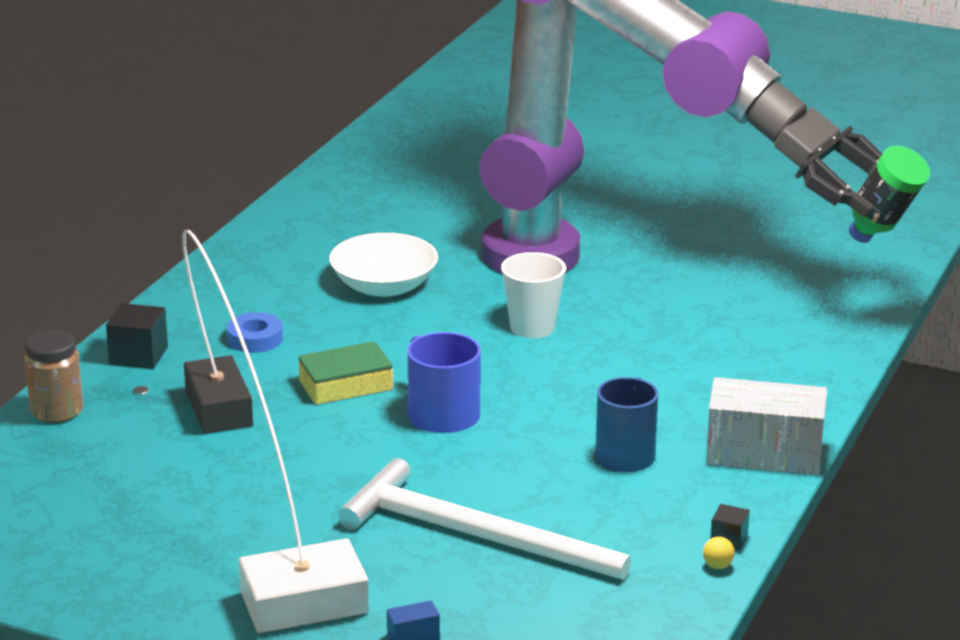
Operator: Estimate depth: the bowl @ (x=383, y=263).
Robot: 2.96 m.
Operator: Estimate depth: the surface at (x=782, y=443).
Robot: 2.52 m.
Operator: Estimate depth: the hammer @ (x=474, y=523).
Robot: 2.41 m.
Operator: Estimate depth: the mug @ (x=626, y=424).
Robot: 2.51 m.
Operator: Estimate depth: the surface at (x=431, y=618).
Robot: 2.25 m.
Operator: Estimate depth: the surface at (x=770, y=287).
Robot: 2.92 m.
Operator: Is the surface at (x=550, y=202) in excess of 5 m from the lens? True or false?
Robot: False.
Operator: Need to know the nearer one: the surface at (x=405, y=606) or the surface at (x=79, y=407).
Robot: The surface at (x=405, y=606).
